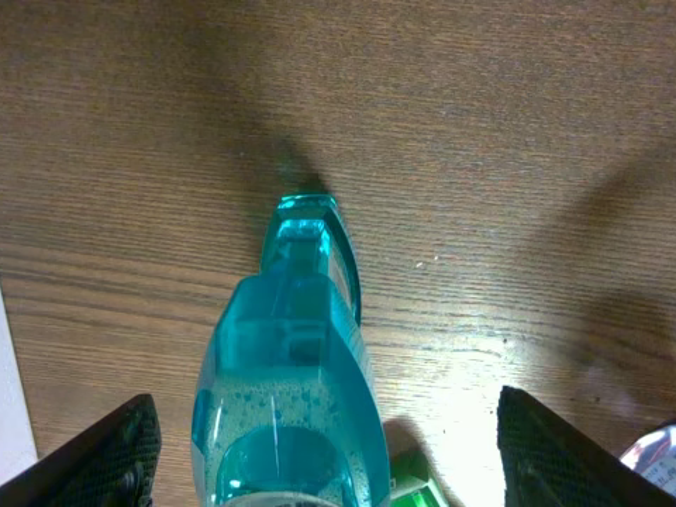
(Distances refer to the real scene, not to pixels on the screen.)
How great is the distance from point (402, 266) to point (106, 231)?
0.137 meters

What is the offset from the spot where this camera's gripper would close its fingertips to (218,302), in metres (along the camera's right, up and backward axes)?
(-0.052, 0.011, -0.122)

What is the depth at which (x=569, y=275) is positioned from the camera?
0.214 metres

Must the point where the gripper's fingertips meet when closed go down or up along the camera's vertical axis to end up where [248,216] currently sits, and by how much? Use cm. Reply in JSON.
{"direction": "up", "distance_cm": 5.1}

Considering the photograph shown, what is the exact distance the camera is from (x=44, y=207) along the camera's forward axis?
202 millimetres

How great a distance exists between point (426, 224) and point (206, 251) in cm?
10.1

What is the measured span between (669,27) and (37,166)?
26.9cm

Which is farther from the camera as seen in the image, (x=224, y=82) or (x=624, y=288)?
(x=624, y=288)

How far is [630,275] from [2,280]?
296 mm

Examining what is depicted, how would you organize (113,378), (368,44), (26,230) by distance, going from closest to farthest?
1. (368,44)
2. (26,230)
3. (113,378)

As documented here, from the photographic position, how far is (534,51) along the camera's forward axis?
0.186m

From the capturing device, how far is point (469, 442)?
0.789ft

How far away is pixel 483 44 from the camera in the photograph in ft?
0.606

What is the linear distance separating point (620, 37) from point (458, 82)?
6.4 cm

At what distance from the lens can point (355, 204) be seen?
0.666 feet

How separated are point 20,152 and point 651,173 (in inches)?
10.83

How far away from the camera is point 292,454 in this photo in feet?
0.238

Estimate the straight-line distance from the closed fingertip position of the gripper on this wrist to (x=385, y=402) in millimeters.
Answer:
147

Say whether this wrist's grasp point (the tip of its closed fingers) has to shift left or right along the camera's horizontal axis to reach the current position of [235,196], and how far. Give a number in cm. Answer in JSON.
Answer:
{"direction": "left", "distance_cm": 4.0}

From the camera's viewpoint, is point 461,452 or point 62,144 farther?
point 461,452

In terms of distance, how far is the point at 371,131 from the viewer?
0.194m

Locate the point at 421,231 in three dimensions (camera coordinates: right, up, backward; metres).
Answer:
(0.037, 0.010, -0.207)

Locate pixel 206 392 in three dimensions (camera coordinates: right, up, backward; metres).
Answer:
(-0.022, -0.024, -0.077)

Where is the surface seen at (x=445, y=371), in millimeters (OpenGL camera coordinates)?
(53, -58, -228)

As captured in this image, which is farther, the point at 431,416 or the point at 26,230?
the point at 431,416

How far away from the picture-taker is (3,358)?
8.70 inches

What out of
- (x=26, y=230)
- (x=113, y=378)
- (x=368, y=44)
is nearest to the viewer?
(x=368, y=44)
